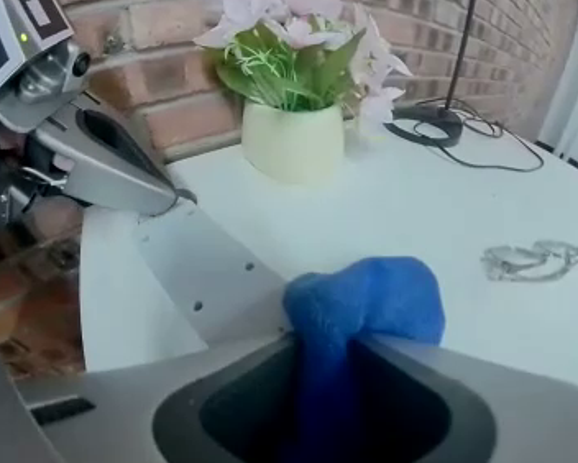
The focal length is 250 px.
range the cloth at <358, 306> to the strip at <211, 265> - 9.3 centimetres
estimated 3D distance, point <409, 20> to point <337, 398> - 55.9 centimetres
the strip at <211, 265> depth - 15.3 centimetres
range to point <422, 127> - 38.5 centimetres
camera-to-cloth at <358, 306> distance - 10.4 centimetres
